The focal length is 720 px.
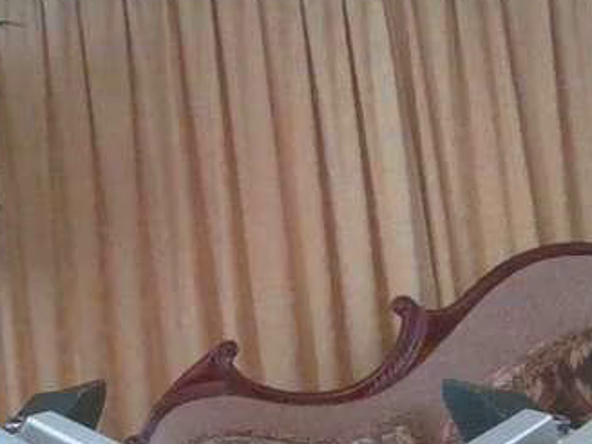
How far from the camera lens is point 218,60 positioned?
277.7 centimetres

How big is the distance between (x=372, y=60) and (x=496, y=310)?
1.097 m

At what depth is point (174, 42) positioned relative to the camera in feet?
9.064

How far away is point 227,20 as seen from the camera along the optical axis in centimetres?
277.9

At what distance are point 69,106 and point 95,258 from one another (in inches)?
23.61

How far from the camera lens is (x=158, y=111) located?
273.9 centimetres

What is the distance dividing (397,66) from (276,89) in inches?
18.81

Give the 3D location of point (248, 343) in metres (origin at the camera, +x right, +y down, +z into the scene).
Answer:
(-0.179, 0.456, 2.674)

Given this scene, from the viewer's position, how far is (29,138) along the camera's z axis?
269.0 centimetres

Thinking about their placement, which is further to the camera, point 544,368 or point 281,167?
point 281,167

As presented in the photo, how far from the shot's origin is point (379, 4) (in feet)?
9.152

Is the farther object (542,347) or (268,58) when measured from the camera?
(268,58)

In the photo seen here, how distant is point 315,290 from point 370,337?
0.269 meters

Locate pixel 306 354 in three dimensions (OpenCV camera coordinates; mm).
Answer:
(39, 505, 2732)

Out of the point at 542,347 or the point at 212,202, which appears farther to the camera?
the point at 212,202

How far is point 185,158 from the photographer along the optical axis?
273.5 centimetres

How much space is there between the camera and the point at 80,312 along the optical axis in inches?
105.36

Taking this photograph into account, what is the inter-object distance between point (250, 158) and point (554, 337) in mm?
1281

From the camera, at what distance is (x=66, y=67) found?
107.07 inches

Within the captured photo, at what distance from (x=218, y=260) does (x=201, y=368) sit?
634mm

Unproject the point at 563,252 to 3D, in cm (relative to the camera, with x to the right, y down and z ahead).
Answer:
(82.8, 9.6, 227.7)
